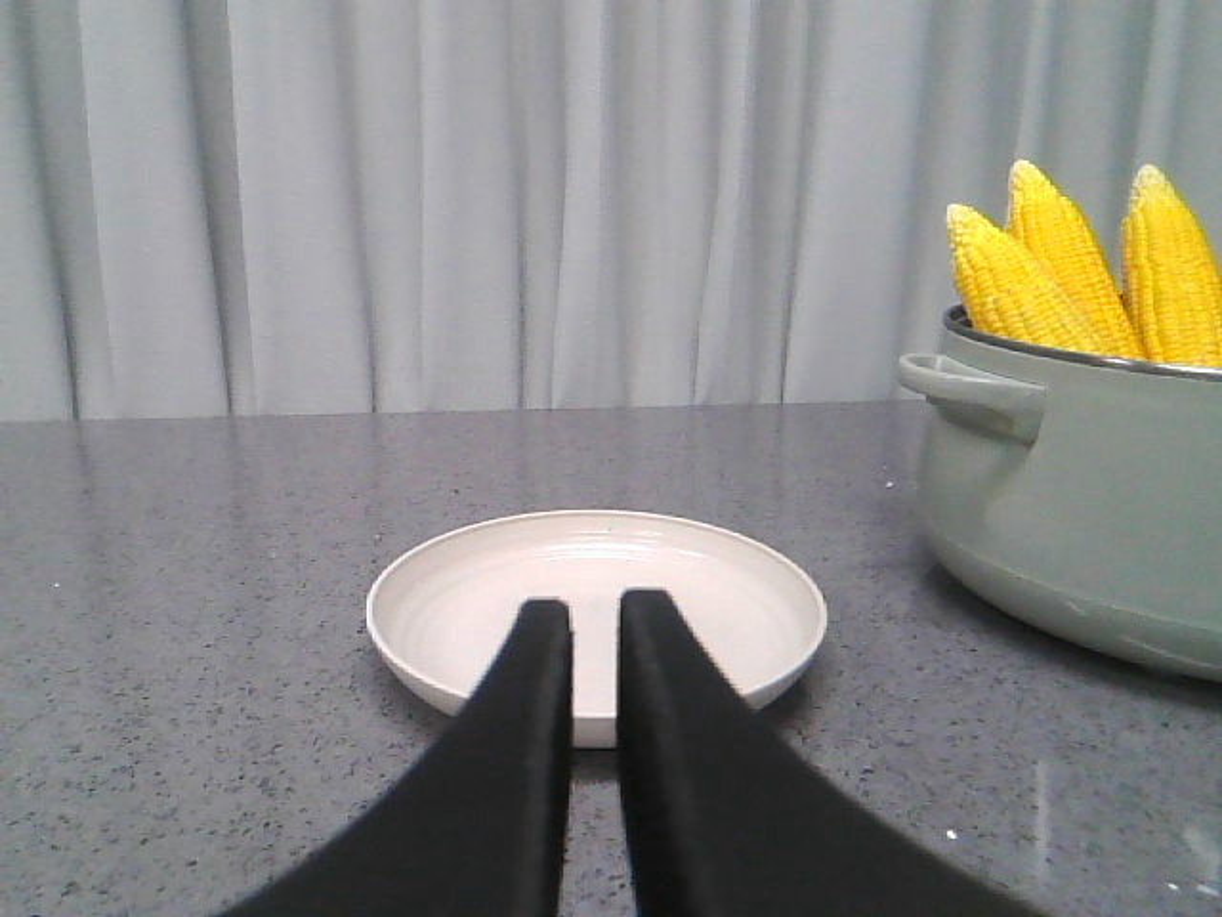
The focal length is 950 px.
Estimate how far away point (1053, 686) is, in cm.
40.1
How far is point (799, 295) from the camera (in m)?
0.86
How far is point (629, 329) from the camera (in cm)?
86.4
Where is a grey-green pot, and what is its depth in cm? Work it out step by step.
Pixel: (1072, 497)
Opposite edges: (1034, 625), (1099, 358)
Span in the image = √((1099 - 1034)² + (625 - 358)²) = 275 px
Real span ≈ 12.0 cm
Depth = focal length · real span / span in the image = 950 · 12.0 / 275 = 41.5 cm
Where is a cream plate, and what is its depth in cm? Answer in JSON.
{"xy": [443, 606], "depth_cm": 44.0}
